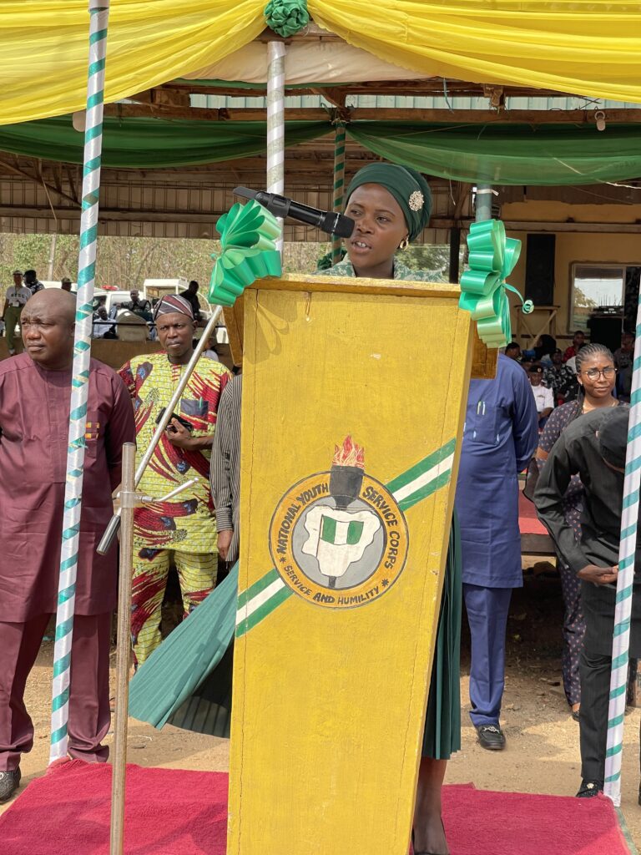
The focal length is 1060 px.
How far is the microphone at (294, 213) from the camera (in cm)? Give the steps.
Opposite edges: (233, 190), (353, 230)
True size across the line of sight ≈ 29.4 cm
Size in the image = √((353 - 233)² + (230 - 190)²) = 126 px
Depth = focal length × true size / size in the image = 1060 × 29.4 / 126 = 247.3 cm
